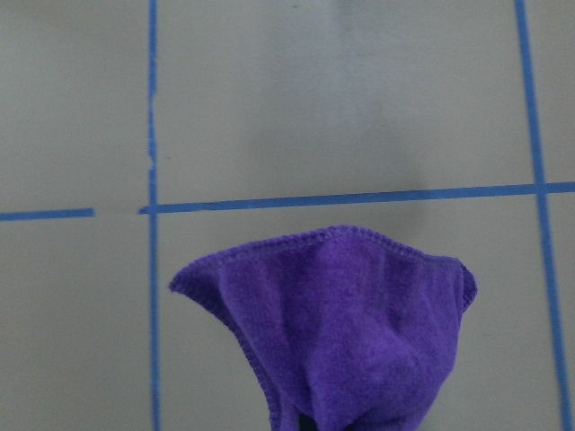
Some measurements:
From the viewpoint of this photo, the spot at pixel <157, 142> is 479 millimeters away.
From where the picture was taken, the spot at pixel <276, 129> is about 455 millimeters away.
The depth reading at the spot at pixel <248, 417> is 433 millimeters.
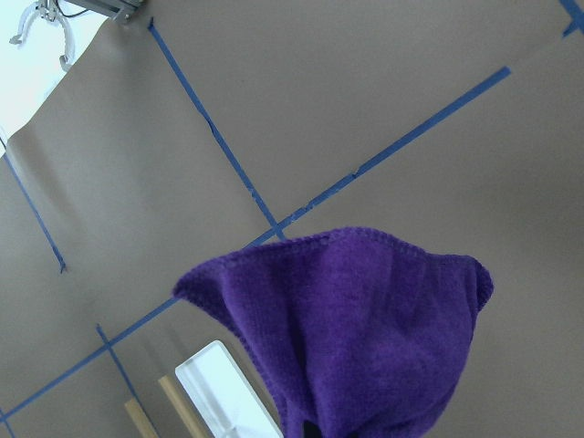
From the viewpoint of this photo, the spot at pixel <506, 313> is 458 millimeters away.
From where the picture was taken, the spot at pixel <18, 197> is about 773 millimeters away.
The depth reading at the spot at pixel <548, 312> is 441 millimeters.
